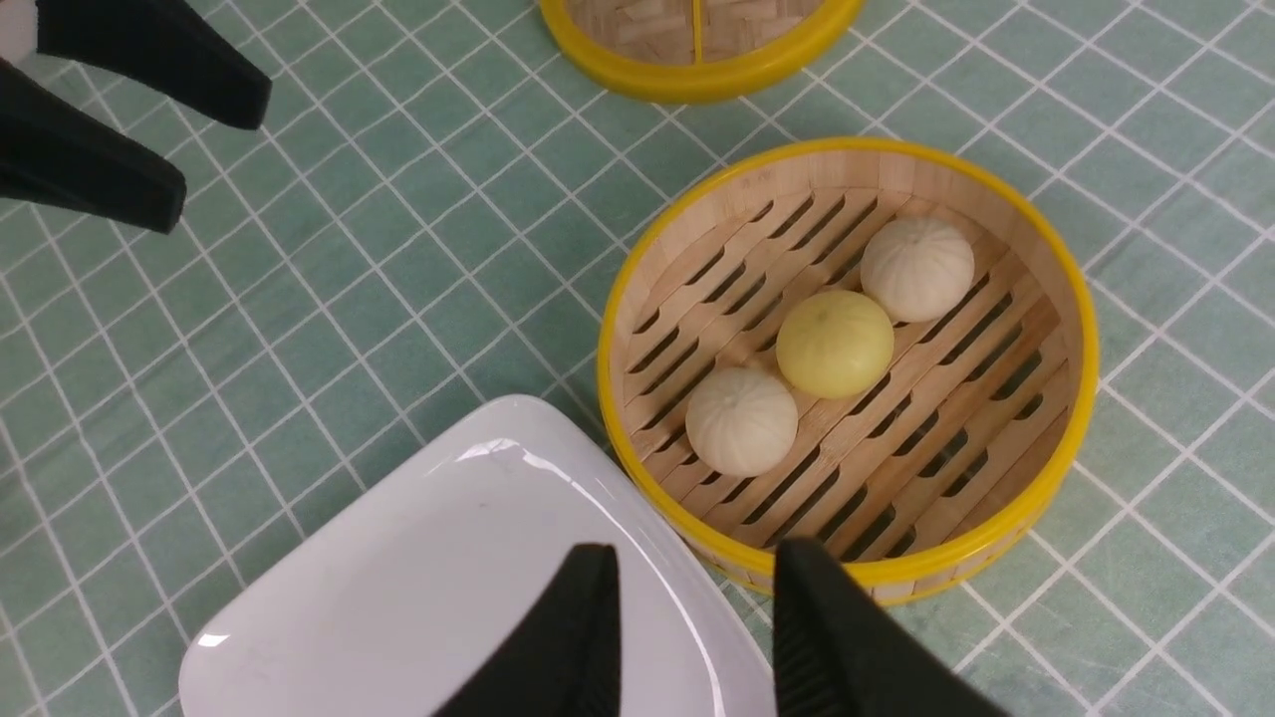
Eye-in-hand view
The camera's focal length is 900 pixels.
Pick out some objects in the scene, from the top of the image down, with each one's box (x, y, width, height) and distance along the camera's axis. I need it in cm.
bamboo steamer basket: [599, 138, 500, 466], 41.7 cm
yellow bun: [776, 290, 117, 109], 41.2 cm
white plastic tray: [179, 396, 596, 321], 46.1 cm

